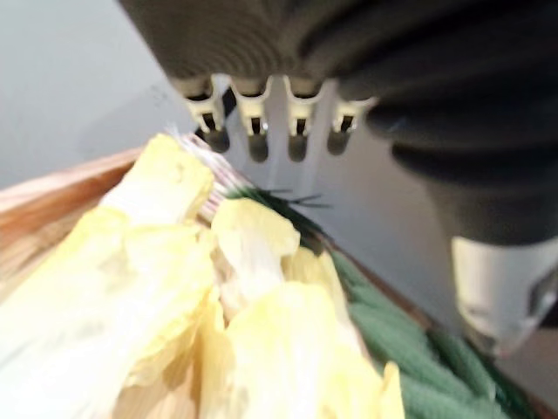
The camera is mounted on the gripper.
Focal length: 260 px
Prompt: Estimate the distance between the camera and the spot at x=516, y=280.
Response: 10.8 cm

Prompt: Which is further off, the spot at x=539, y=178 or the spot at x=254, y=107?
Response: the spot at x=254, y=107

Prompt: Can you tell me whether the spot at x=176, y=392 or the spot at x=435, y=140 is closer to the camera?
Response: the spot at x=435, y=140

Prompt: How far are the spot at x=539, y=178 and the spot at x=435, y=140 from each other?
Response: 2.3 cm

Prompt: Checking: how far is the spot at x=119, y=342 from my camera right now?
Response: 8.6 cm

Prompt: In three-dimensional space, how far apart are the spot at x=254, y=107 and the spot at x=119, y=342?
Response: 13.6 cm

Prompt: I want to know how far the spot at x=516, y=280 is from the spot at x=176, y=392.
Response: 15.5 cm

Prompt: How far from the camera would you say the spot at x=448, y=67 is?
Response: 4.7 cm

